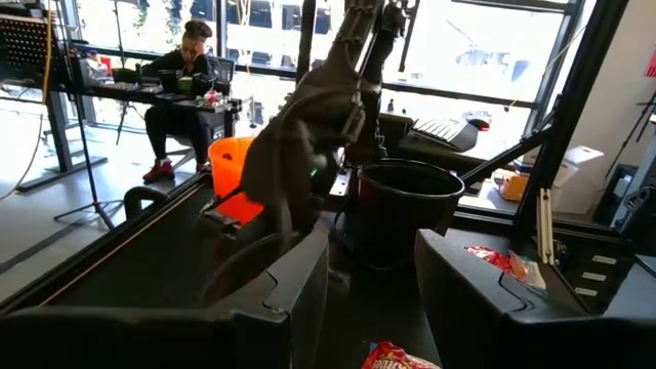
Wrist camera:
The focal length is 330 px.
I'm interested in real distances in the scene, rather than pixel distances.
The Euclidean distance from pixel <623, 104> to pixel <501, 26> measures 117.7 cm.
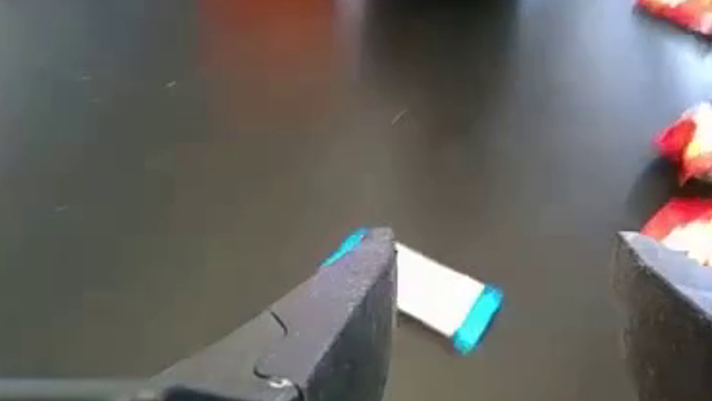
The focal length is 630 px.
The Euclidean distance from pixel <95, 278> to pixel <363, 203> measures 15.5 cm.
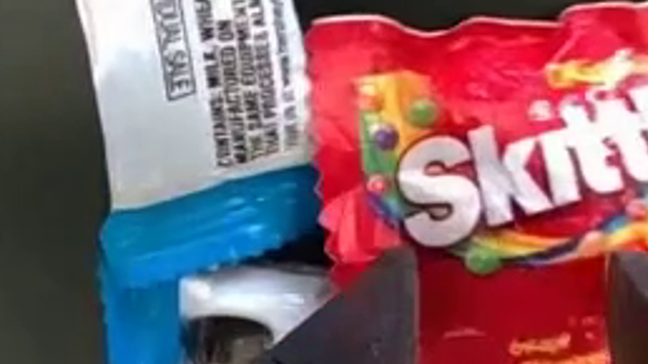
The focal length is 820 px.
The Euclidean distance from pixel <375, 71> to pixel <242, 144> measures 2.0 cm.
